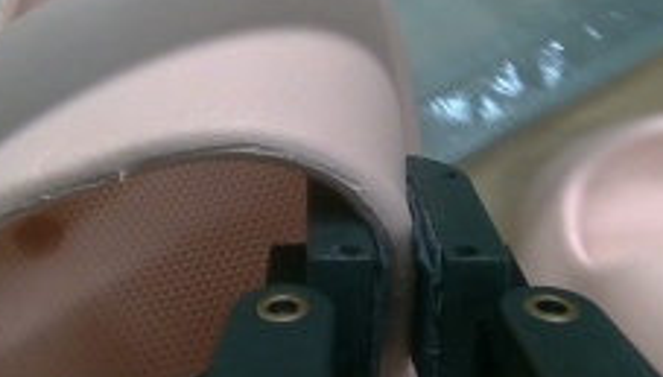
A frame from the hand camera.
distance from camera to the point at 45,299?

Maybe 0.131 metres.

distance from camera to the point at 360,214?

Maybe 0.090 metres.

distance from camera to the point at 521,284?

Maybe 0.084 metres.

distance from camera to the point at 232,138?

Maybe 0.085 metres.

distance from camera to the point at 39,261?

Maybe 0.135 metres.

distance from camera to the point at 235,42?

Maybe 0.102 metres.

